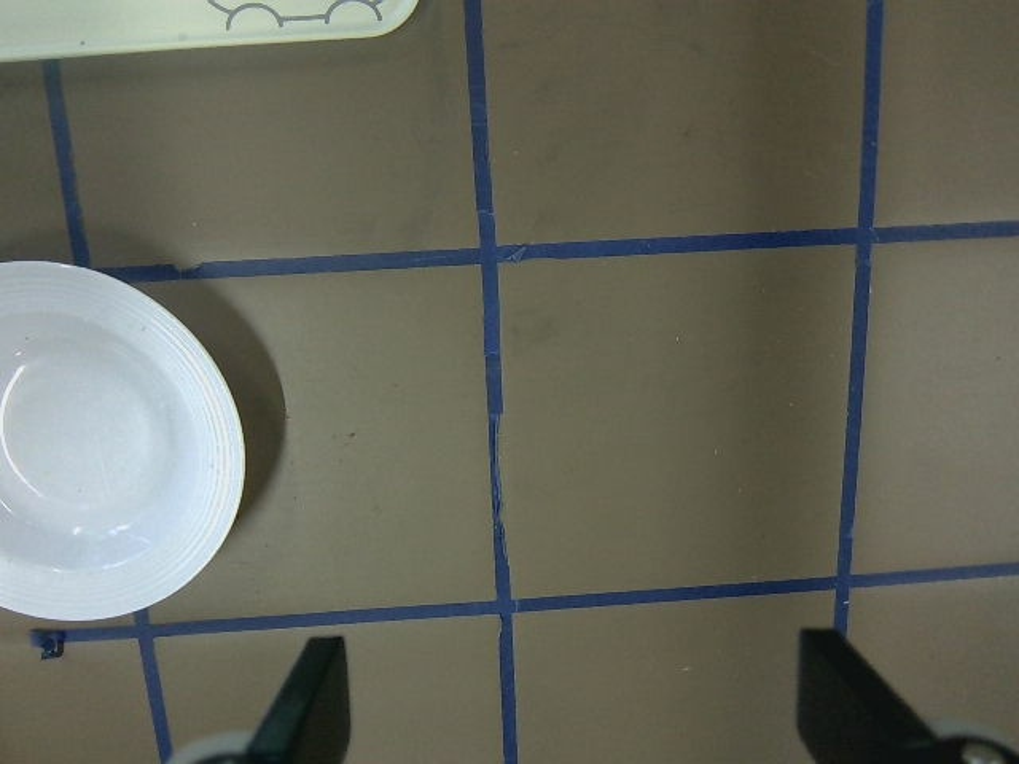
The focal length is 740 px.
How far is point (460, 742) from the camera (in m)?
0.532
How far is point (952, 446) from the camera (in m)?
0.502
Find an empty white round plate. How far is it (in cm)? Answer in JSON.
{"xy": [110, 462], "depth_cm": 46.7}
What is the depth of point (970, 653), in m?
0.540
